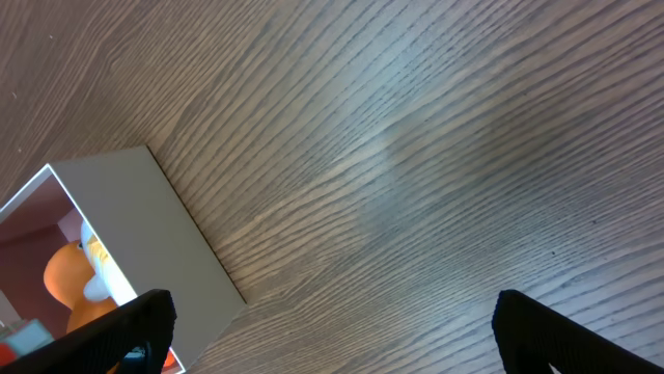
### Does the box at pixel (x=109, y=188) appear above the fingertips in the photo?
Yes.

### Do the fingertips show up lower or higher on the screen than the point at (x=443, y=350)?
In the picture, the fingertips appear higher than the point at (x=443, y=350).

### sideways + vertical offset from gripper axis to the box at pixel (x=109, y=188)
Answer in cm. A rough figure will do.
Move 18 cm left and 4 cm down.

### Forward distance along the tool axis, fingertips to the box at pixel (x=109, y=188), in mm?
Approx. 175 mm.

